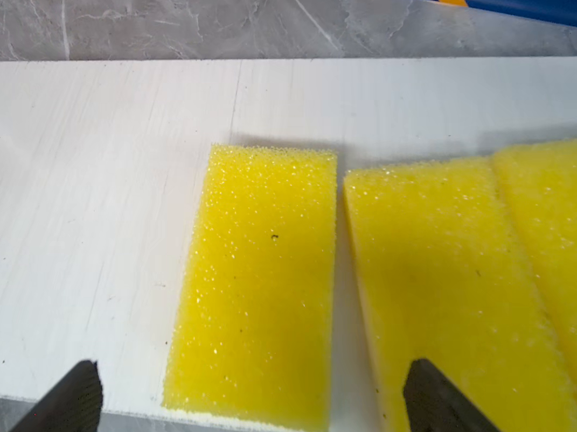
What's the camera's distance to the cleaning sponges at (256, 285)? Use a full sentence.

The cleaning sponges at (256, 285) appear at a camera distance of 6.3 inches.

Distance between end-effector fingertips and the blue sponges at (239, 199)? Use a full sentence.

I can't spot any blue sponges.

